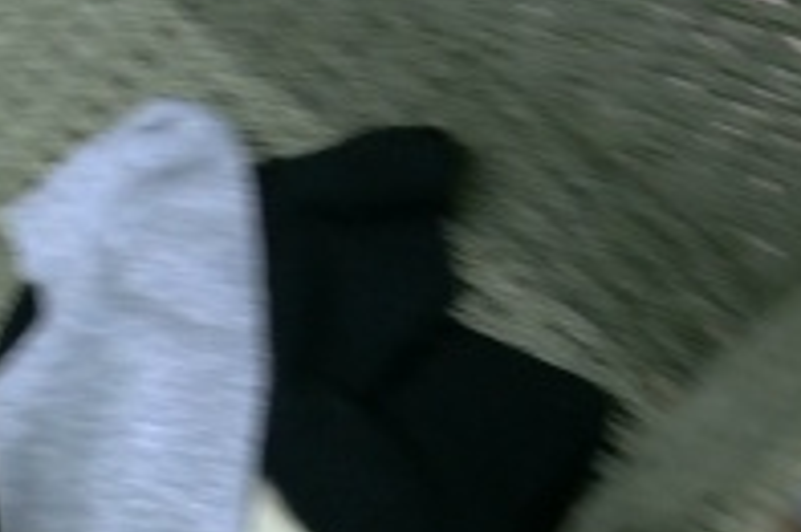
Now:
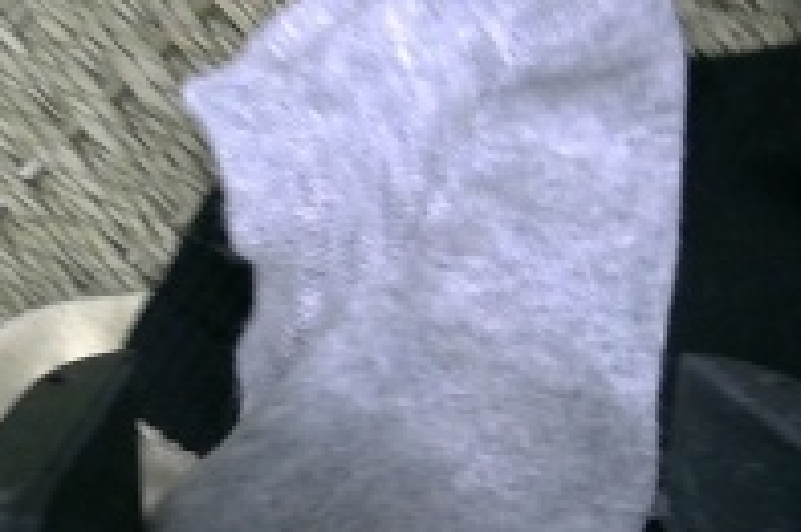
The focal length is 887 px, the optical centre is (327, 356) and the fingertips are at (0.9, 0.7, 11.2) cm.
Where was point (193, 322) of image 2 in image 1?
[19, 336]
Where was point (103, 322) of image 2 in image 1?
out of view
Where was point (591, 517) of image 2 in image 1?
[229, 391]
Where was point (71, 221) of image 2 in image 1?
out of view
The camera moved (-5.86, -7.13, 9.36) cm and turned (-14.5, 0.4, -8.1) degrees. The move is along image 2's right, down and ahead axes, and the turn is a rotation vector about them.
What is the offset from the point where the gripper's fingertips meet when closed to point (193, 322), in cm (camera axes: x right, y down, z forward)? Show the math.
Same point in image 1: (19, 336)
Lens distortion: small
With the camera's turn undone = (19, 336) rotated by (14.5, -0.4, 8.1) degrees = (20, 59)
Parallax in y = 59 - 322 = -263 px
Pixels from centre = 59 - 356 = -297 px
Depth = (focal length * move down - pixels from centre * move ahead) / parallax = (887 * (-7.13) - (-297) * 9.36) / (-263) = (-6324.31 - (-2779.92)) / (-263) = -3544.39 / (-263) = 13.5 cm
Right of the camera = (x - centre x) * depth / focal length = (193 - 327) * 13.5 / 887 = -2.0 cm
Down from the camera = (y - centre y) * depth / focal length = (322 - 356) * 13.5 / 887 = -0.5 cm
Offset = (right, down, depth) - fingertips = (-2.0, -0.5, 13.5) - (0.9, 0.7, 11.2) = (-2.9, -1.2, 2.3) cm
Would the fingertips close on that exact spot? no
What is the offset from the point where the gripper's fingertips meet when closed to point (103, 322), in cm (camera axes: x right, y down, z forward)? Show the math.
Same point in image 1: out of view, so can't triangulate
Depth ≈ 14.7 cm
Right of the camera = (x - centre x) * depth / focal length = (103 - 327) * 14.7 / 887 = -3.7 cm
Down from the camera = (y - centre y) * depth / focal length = (322 - 356) * 14.7 / 887 = -0.6 cm
Offset = (right, down, depth) - fingertips = (-3.7, -0.6, 14.7) - (0.9, 0.7, 11.2) = (-4.6, -1.3, 3.5) cm
Would the fingertips close on that exact spot? no
